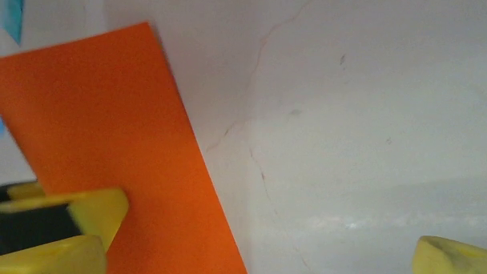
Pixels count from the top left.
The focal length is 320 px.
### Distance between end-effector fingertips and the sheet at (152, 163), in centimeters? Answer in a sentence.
The distance from the fingertips to the sheet at (152, 163) is 13.4 centimeters.

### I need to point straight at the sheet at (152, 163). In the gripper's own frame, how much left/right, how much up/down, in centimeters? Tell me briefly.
You'd move 7.0 centimeters to the left and 3.6 centimeters down.

